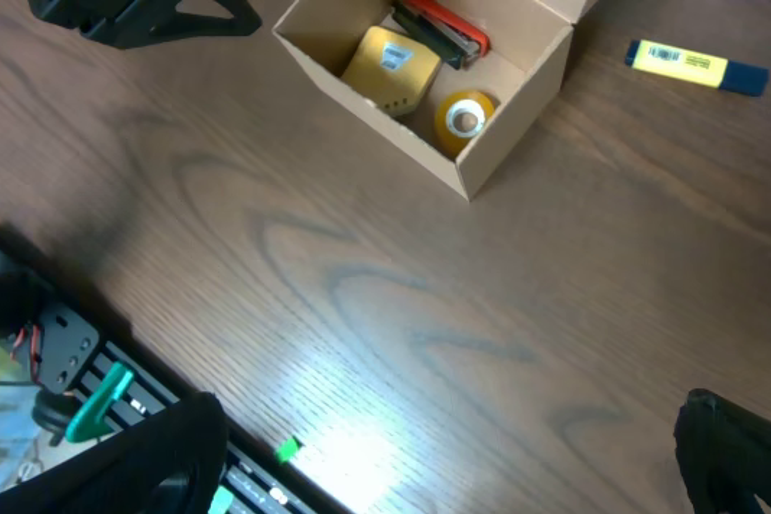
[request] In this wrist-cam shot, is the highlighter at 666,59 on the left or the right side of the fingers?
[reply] Right.
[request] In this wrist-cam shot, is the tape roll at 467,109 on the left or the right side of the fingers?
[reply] Right.
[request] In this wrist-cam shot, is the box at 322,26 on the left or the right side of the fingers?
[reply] Left.
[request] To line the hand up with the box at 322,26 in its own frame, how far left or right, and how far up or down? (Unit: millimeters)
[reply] Left by 109 millimeters, then up by 86 millimeters.
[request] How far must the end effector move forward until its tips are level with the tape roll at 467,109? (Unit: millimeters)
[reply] 369 millimeters.
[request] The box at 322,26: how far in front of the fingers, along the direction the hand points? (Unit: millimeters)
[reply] 378 millimeters.
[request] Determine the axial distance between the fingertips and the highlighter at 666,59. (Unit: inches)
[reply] 15 inches.
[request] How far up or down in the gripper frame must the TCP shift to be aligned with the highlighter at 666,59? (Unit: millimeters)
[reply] Up by 60 millimeters.
